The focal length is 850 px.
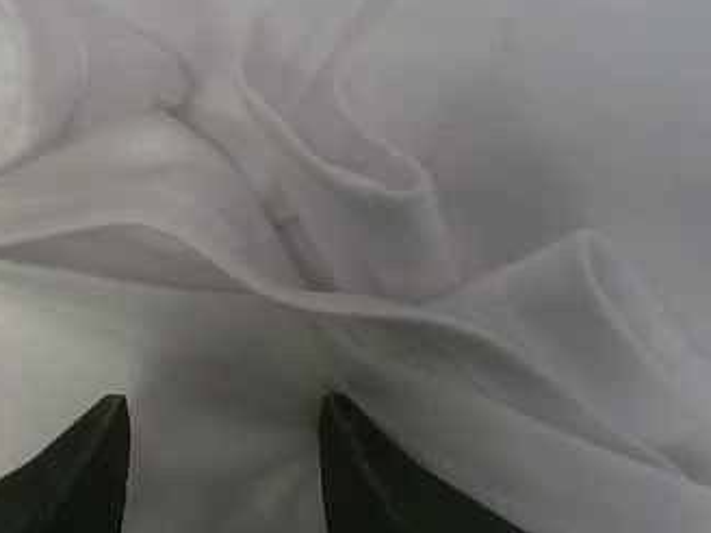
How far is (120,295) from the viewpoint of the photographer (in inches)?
5.65

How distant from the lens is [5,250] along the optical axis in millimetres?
148

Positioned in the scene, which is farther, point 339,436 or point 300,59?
point 300,59

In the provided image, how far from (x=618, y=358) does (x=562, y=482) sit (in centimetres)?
2.1

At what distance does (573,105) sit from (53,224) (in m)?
0.088

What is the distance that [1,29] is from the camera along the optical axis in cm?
14.4

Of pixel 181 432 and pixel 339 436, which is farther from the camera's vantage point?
pixel 181 432

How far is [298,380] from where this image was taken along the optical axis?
14.3 centimetres

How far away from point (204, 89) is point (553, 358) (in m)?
0.075

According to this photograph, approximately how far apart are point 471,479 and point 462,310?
0.027 metres

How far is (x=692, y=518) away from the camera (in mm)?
134

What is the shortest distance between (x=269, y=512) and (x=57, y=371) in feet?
0.151

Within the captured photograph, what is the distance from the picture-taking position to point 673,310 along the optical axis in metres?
0.141

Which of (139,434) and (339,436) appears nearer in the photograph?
(339,436)

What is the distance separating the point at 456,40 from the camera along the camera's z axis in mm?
144

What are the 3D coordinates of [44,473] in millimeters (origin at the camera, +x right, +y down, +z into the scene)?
(-38, 25, 99)

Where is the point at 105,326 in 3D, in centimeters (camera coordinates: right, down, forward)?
(-4.4, 1.1, 14.7)

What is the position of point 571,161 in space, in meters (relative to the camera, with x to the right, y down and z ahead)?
(0.034, -0.016, 0.142)

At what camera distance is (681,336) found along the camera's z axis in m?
0.140

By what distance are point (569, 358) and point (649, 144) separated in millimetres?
35

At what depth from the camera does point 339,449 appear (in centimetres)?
12.3
